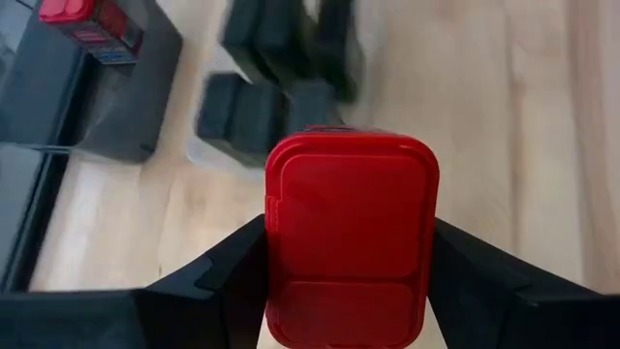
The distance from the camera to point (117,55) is 0.387 meters.
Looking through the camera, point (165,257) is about 0.323 meters away.
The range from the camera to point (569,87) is 0.266 meters.
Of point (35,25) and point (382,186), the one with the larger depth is point (35,25).
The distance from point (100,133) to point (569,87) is 0.420 meters.
